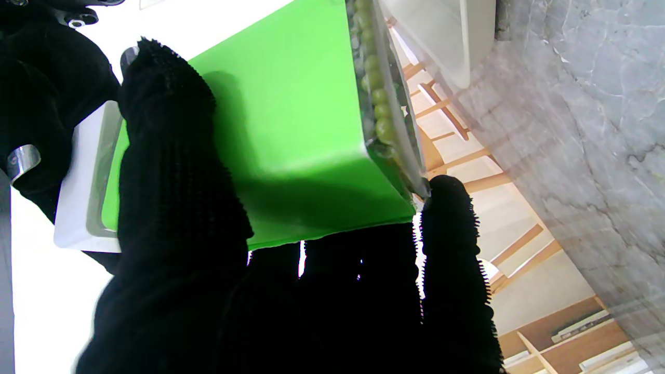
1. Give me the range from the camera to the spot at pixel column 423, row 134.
I'd estimate 0.518 meters.
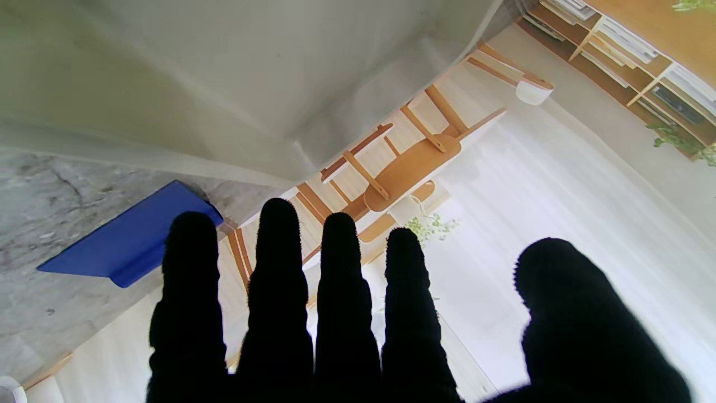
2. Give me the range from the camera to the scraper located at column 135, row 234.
I'd estimate 0.254 meters.
